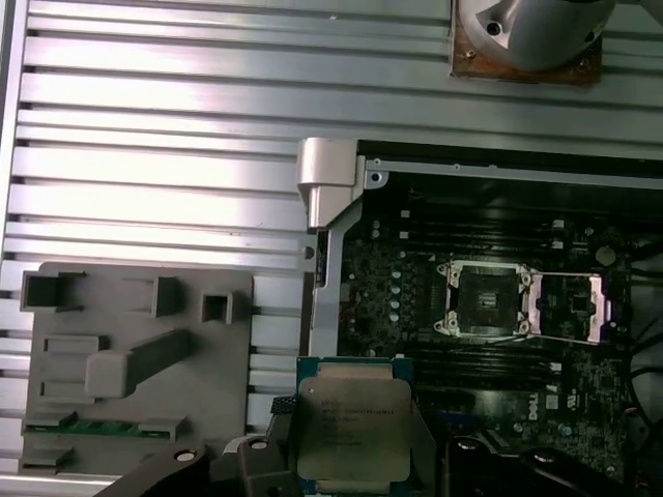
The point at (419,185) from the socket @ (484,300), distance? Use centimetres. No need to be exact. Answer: around 16 cm
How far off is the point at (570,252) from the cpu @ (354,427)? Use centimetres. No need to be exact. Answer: around 35 cm
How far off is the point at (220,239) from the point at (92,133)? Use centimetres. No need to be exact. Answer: around 18 cm
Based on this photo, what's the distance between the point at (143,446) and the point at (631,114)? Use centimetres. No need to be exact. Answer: around 61 cm
